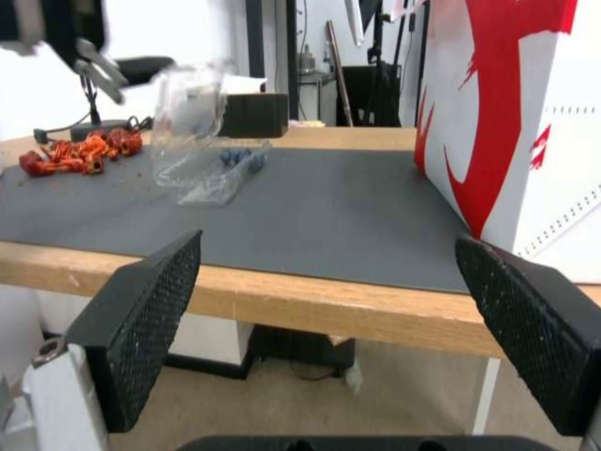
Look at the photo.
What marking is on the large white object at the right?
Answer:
It has bold red brush-like strokes on its white surface.
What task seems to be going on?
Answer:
Handling items on a table
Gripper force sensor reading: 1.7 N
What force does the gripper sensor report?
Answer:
1.7 N
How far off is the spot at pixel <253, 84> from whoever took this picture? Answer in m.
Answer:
Roughly 0.747 meters
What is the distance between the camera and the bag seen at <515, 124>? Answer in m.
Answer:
Roughly 0.218 meters
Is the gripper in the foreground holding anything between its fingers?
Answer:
No, there is nothing held between its fingers.
